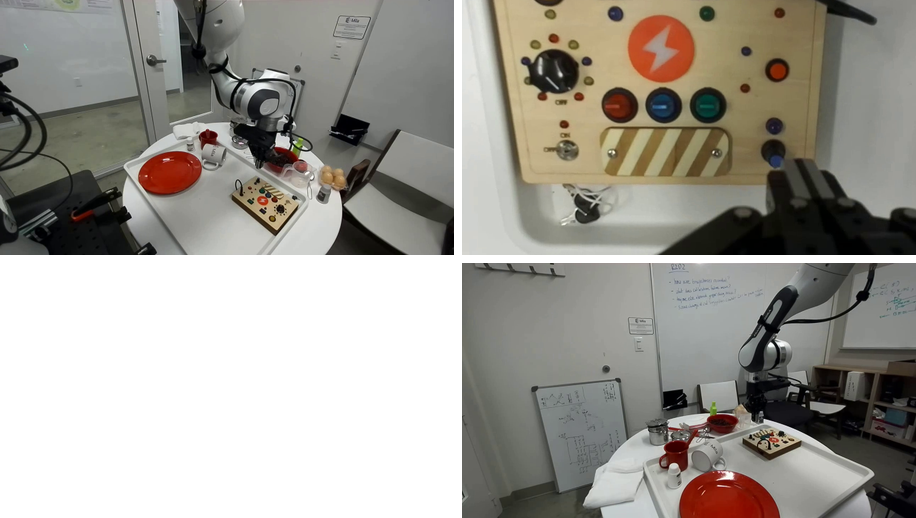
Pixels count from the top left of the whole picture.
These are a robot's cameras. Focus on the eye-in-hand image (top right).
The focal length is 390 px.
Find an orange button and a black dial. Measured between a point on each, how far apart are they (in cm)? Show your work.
Orange button: pixel (777, 70), depth ≈ 24.2 cm
Black dial: pixel (554, 72), depth ≈ 23.9 cm
Difference across the image ≈ 13.7 cm
Depth difference = 24.2 − 23.9 = 0.3 cm
Total distance = √(difference across the image² + depth difference²) = √(13.7² + 0.3²) = 13.7 cm
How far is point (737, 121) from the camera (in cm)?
25.6
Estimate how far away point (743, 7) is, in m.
0.233
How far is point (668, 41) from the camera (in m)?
0.241
